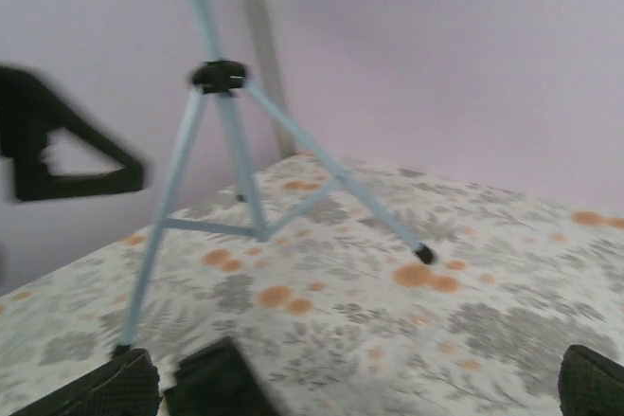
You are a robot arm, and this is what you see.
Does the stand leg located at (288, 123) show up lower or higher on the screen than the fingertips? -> Higher.
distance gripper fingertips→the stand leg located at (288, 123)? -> About 39.8 cm.
